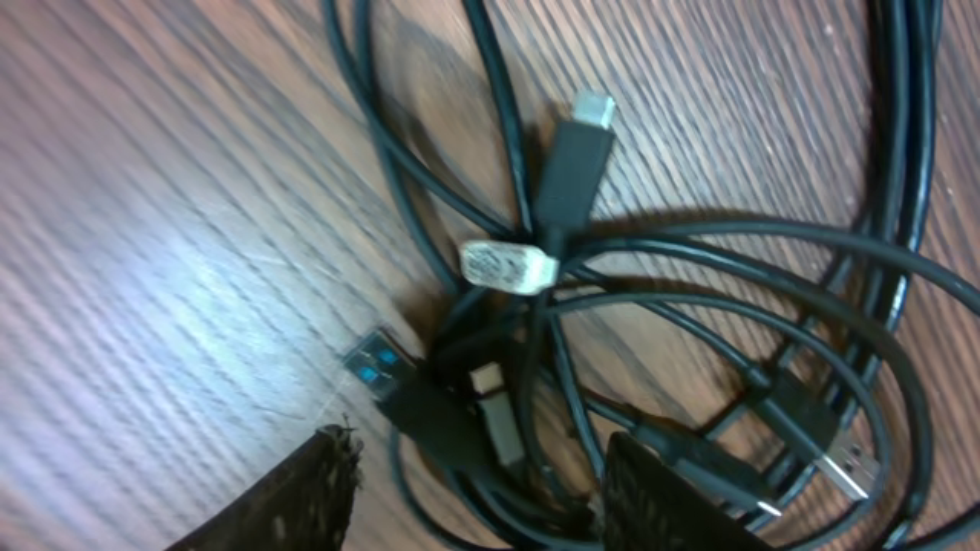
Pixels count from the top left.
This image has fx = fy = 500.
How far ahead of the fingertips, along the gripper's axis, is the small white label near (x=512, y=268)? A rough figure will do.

~0.03 m

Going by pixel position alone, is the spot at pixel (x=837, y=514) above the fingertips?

no

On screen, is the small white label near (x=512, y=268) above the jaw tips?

yes

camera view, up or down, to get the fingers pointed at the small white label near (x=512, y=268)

up

